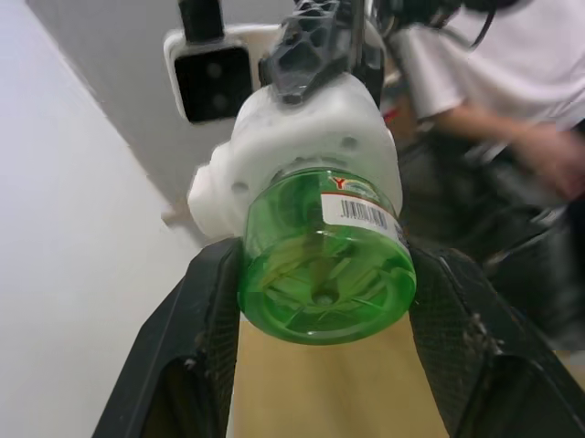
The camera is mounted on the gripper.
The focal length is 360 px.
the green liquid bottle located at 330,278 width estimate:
3.8 centimetres
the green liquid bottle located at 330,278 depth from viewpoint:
8.1 centimetres
